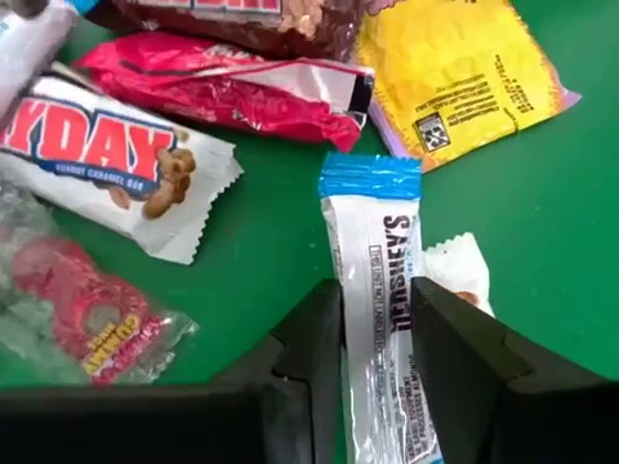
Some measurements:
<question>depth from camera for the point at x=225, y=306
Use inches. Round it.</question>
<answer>5 in.</answer>
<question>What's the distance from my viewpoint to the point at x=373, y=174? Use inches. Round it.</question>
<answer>4 in.</answer>
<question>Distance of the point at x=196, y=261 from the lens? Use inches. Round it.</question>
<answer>5 in.</answer>
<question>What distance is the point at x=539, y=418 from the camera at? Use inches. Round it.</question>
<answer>2 in.</answer>
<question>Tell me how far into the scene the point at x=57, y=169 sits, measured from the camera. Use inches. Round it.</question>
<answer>5 in.</answer>
